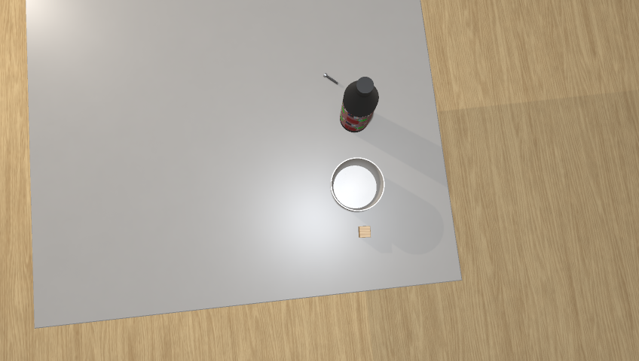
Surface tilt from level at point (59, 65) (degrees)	0
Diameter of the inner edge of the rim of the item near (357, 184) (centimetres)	10.7
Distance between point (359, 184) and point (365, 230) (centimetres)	10.3
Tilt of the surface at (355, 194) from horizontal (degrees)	0
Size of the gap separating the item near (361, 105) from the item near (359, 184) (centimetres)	6.7
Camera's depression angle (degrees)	84
